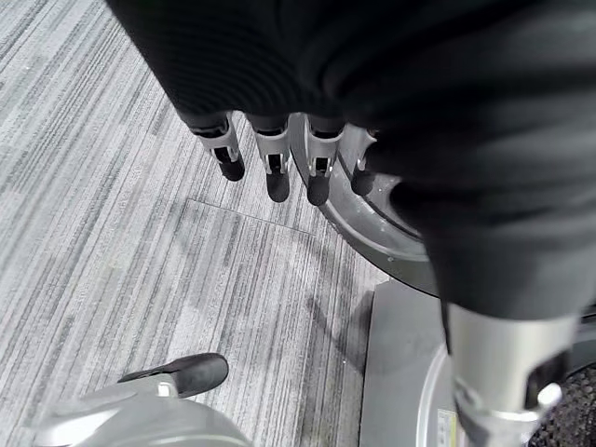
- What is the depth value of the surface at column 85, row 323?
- Close to 0.495 metres.
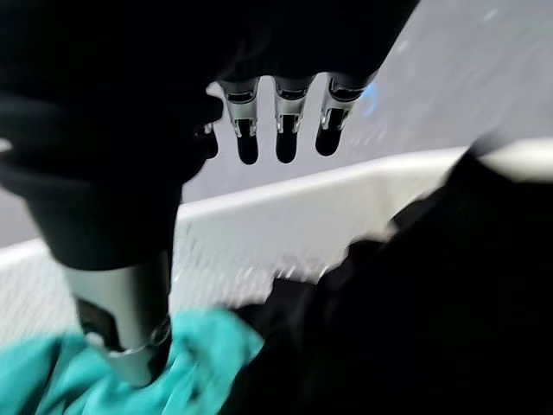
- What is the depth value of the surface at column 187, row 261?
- Close to 0.276 metres.
